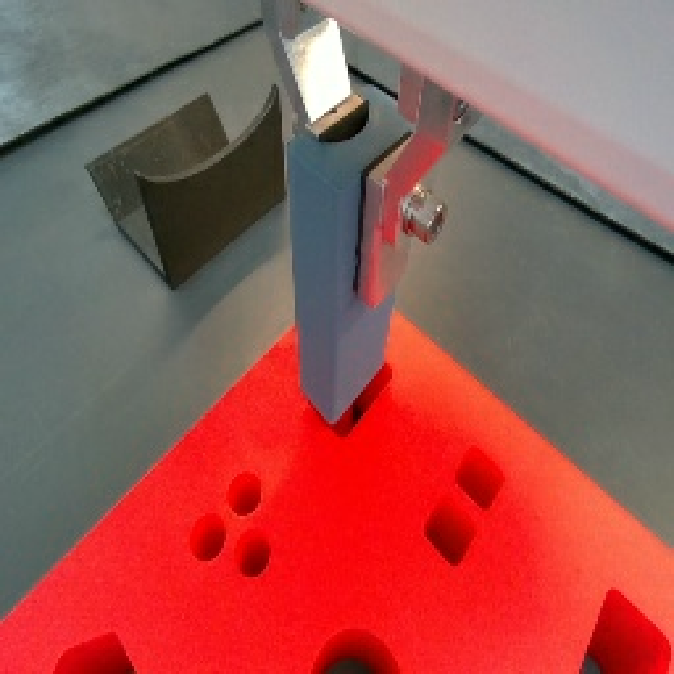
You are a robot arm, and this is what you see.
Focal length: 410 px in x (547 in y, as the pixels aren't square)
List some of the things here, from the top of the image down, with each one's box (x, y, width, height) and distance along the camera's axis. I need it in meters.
dark brown curved bracket: [87, 87, 197, 200], 0.277 m
red board with holes: [0, 316, 674, 358], 0.195 m

